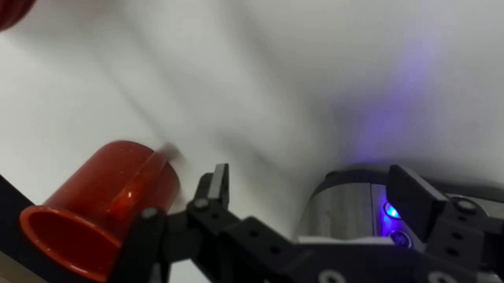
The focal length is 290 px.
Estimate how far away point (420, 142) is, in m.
0.172
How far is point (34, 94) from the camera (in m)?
0.237
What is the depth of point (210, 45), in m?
0.170
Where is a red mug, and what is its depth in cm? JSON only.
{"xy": [125, 182], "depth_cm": 20.4}
